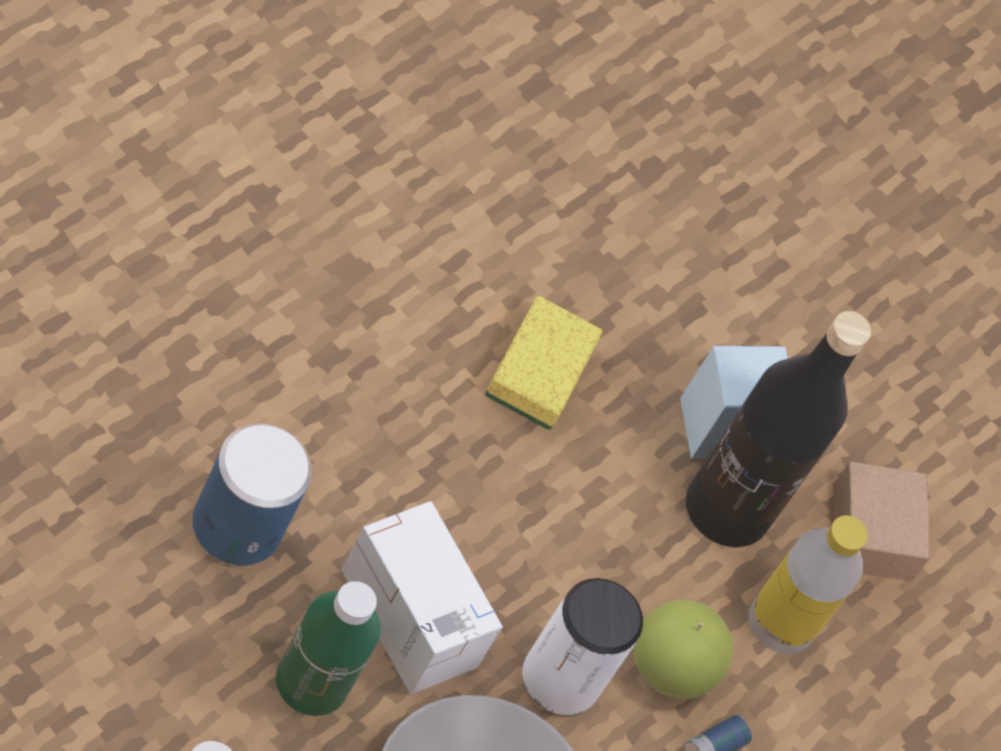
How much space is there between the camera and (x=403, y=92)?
3.451 metres

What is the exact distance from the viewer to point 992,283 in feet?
11.560

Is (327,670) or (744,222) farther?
(744,222)

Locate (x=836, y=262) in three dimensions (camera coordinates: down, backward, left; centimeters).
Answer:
(-9.9, -348.8, -29.3)

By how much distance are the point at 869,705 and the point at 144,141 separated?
76.6 centimetres

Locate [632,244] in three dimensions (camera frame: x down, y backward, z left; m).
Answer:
(-0.112, -3.438, -0.114)

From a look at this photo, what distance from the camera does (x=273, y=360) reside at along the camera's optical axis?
3.282 metres

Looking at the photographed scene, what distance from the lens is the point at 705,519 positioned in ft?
10.818

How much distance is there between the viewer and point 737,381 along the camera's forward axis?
129.32 inches

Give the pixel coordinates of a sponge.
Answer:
(544, 363)

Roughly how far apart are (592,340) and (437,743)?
39.8 centimetres

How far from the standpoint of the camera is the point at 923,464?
3407 millimetres

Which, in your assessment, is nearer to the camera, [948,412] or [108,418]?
[108,418]

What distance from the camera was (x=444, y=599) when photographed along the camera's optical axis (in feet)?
10.256

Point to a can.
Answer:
[583,646]

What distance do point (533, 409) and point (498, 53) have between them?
367 mm

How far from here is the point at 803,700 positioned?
10.695 feet

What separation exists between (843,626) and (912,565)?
79mm
